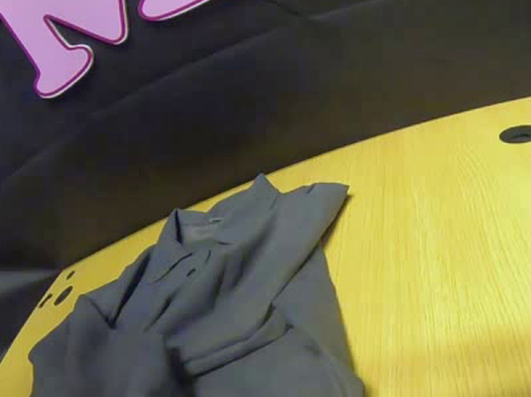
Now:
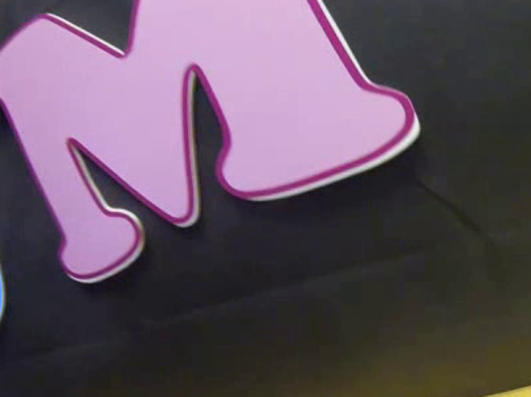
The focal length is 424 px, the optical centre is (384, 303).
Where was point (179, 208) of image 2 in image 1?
[116, 34]
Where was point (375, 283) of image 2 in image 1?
[242, 62]
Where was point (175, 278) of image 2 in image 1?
[114, 77]
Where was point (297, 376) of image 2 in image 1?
[202, 142]
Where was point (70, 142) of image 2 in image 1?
[45, 16]
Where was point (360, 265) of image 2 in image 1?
[230, 51]
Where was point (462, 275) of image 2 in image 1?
[298, 50]
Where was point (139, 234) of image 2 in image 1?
[90, 55]
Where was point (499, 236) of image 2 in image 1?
[316, 21]
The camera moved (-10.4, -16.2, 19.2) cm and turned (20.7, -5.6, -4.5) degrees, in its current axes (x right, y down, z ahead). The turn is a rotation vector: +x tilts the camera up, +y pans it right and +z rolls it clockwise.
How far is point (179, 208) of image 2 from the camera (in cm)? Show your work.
Match in image 1: (116, 34)
Lens distortion: too large to triangulate
Estimated depth: about 30.8 cm
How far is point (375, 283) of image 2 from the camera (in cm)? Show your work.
Match in image 1: (242, 62)
Lens distortion: too large to triangulate
Estimated depth: about 36.1 cm
